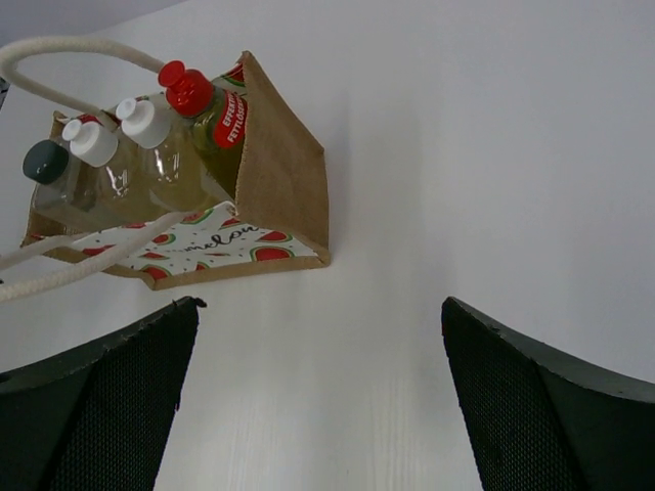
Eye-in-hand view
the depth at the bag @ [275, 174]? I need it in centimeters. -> 32.3cm.
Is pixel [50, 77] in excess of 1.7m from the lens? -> No
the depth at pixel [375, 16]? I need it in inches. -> I'd say 19.1in.
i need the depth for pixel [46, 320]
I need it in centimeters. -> Somewhere near 50.7cm.
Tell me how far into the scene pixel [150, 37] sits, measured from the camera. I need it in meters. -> It's roughly 0.637m from the lens.
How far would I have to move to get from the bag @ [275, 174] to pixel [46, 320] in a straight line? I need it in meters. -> 0.397m or so.
